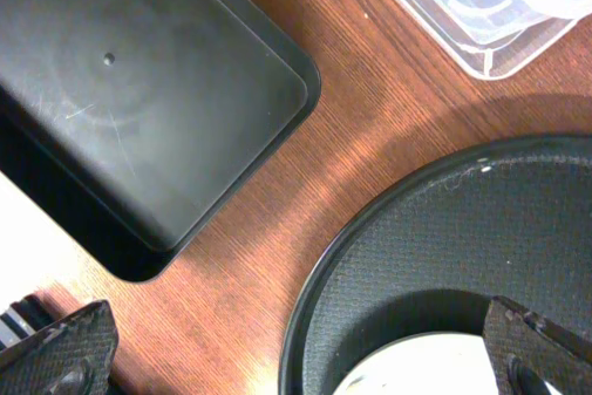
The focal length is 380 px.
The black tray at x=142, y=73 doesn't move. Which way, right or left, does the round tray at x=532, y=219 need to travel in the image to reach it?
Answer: left
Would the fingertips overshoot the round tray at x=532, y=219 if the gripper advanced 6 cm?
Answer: no
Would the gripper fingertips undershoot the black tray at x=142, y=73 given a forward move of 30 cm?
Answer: no
